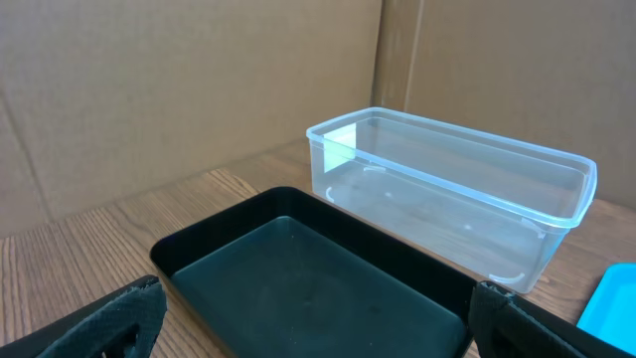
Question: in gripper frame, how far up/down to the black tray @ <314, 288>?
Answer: 7in down.

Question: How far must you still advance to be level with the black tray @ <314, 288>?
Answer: 7in.

